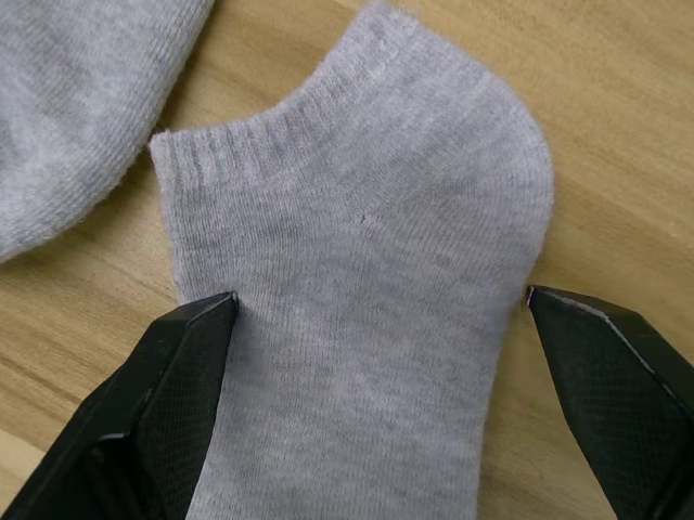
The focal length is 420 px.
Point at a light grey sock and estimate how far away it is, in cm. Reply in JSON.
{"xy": [372, 211], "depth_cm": 9.5}
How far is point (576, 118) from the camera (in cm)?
10.1
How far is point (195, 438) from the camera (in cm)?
7.6
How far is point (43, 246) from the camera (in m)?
0.103
